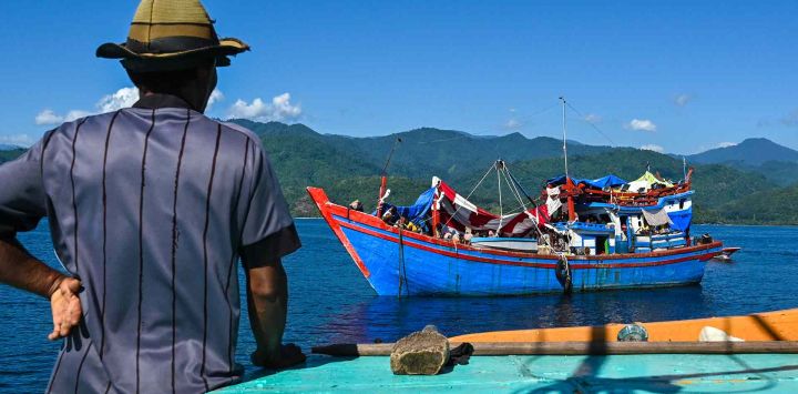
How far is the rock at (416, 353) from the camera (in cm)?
324.2
